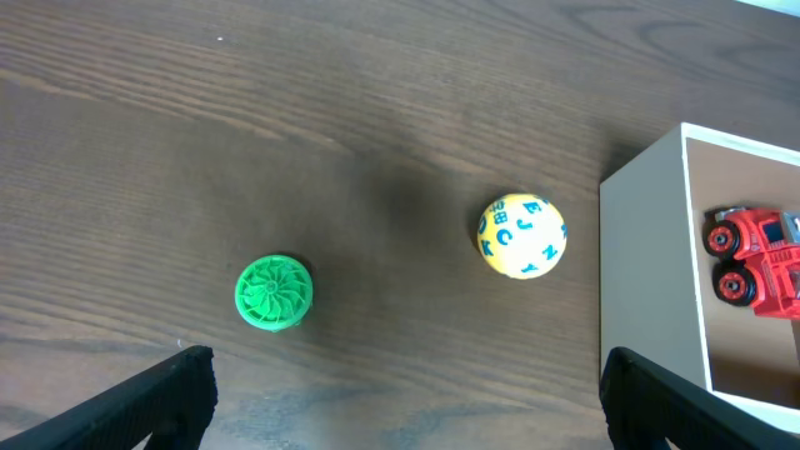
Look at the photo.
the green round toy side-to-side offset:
Left by 3 inches.
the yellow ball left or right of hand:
Right.
